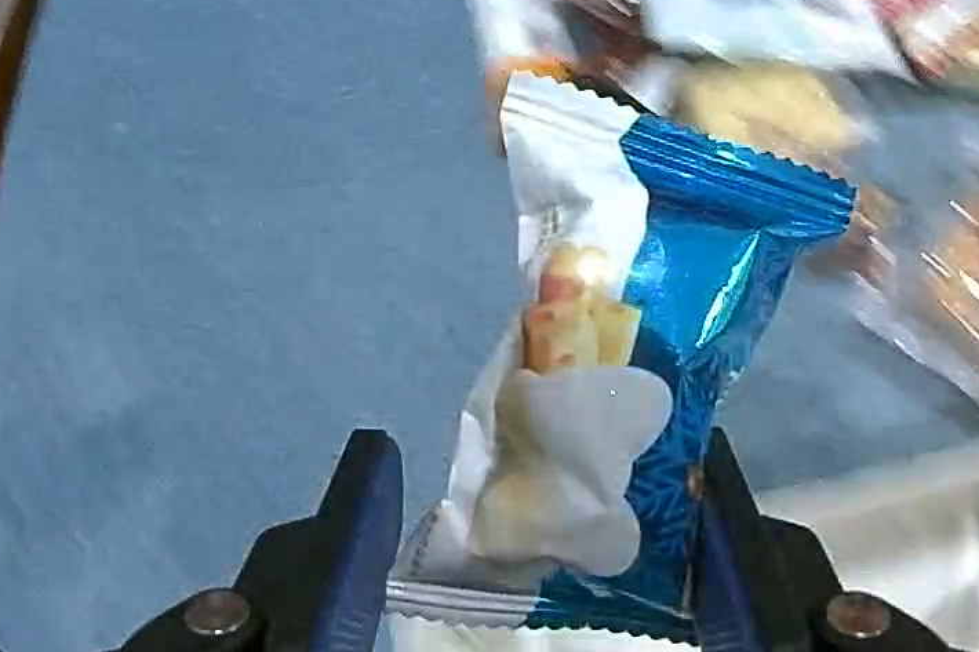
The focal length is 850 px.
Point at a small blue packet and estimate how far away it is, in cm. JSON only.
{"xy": [663, 243], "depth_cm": 10.7}
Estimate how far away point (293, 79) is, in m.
0.407
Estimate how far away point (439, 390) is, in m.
0.336
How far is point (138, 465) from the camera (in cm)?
31.6
